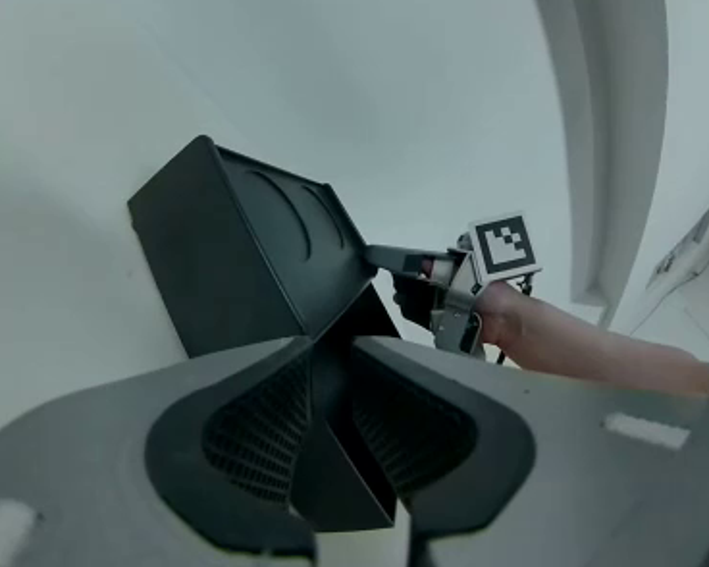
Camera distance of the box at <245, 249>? Approximately 0.148 meters
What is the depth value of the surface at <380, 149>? Approximately 0.449 meters
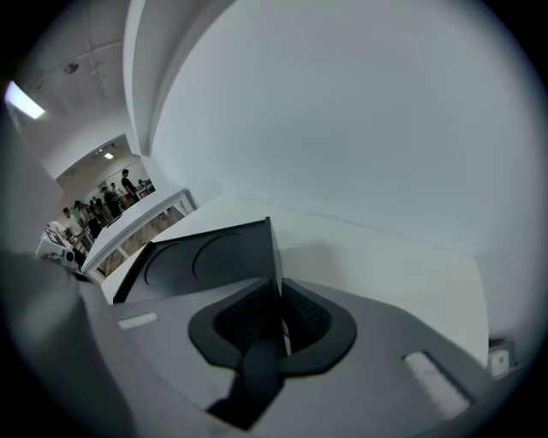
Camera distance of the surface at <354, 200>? Approximately 0.207 meters
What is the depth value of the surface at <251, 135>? Approximately 0.257 meters
